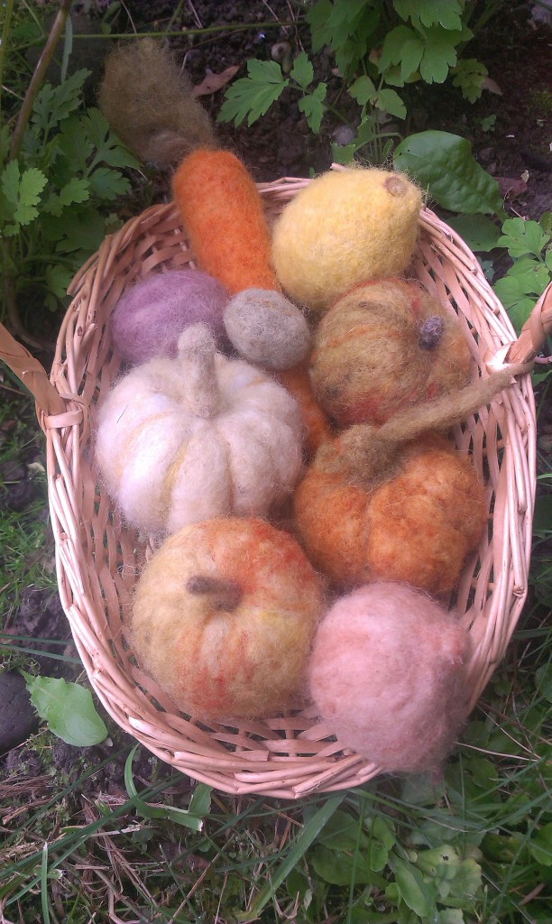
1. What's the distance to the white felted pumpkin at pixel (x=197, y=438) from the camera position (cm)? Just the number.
30.6
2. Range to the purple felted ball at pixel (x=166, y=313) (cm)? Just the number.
34.5
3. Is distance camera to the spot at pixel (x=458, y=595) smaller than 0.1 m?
no
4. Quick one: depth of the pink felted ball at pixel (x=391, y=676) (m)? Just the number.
0.264
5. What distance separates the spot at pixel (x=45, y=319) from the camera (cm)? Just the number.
42.3
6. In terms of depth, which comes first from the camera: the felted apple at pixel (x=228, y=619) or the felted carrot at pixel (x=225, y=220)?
felted apple
